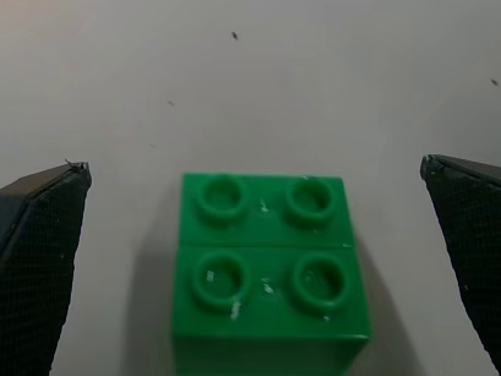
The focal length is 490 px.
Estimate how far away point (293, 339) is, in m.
0.081
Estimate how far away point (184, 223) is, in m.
0.092
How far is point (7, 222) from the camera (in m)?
0.068
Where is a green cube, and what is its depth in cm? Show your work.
Position in the image: (271, 321)
Opposite edges: (175, 284), (361, 288)
Size in the image = √((361 − 175)² + (288 − 284)²) = 186 px
Actual size ≈ 3.2 cm
Distance from the camera = focal length × actual size / size in the image = 490 × 3.2 / 186 = 8.4 cm
